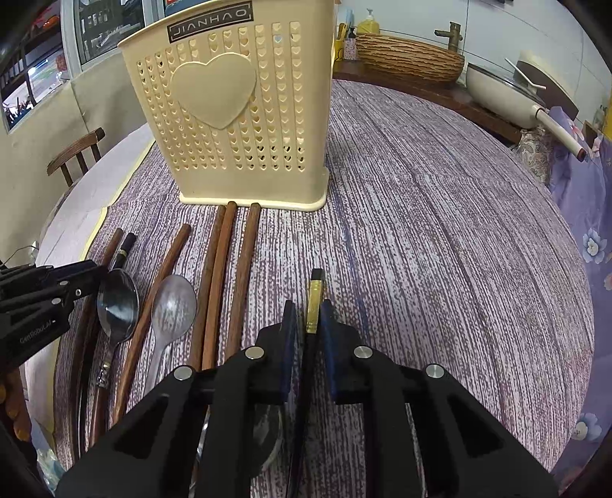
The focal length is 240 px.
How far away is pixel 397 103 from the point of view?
35.8cm

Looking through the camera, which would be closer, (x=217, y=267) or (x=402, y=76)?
(x=217, y=267)

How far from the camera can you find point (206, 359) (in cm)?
10.8

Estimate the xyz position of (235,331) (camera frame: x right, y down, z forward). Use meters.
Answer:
(-0.039, 0.046, 0.120)

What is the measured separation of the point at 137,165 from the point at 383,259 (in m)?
0.32

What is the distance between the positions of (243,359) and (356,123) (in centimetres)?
30.0

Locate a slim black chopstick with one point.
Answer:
(313,307)

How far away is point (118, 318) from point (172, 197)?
0.13 metres

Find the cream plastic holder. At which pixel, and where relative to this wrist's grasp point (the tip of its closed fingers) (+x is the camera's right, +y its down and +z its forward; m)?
[237, 115], offset (-0.042, -0.115, -0.009)

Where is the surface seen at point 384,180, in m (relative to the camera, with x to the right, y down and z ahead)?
(0.072, -0.062, 0.203)

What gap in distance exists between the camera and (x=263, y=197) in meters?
0.18

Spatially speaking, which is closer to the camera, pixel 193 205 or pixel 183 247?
pixel 183 247

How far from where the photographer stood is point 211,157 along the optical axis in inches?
5.98

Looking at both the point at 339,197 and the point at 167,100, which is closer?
the point at 167,100

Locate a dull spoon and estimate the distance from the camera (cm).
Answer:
(172, 307), 11.7 cm

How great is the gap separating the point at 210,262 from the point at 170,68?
0.428 ft

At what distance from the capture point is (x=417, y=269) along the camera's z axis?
0.474 feet

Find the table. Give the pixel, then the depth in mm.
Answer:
(440, 238), 160 mm

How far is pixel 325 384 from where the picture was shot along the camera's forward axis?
10.4 cm

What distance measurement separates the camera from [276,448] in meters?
0.08

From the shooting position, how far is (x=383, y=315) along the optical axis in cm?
12.6
